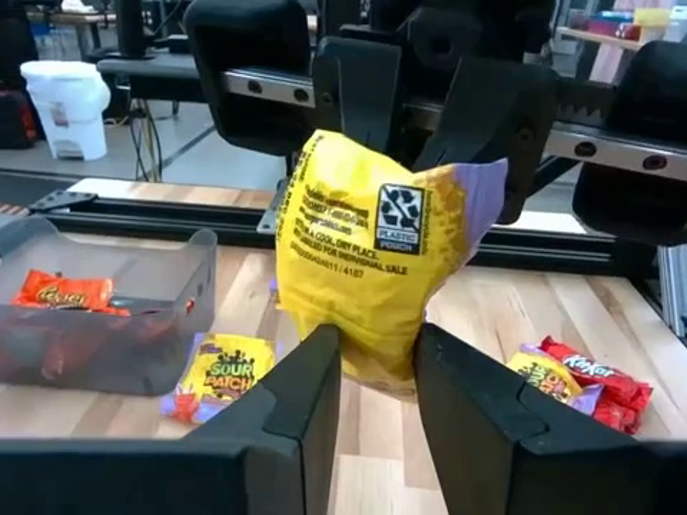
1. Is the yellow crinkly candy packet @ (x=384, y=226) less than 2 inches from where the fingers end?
Yes.
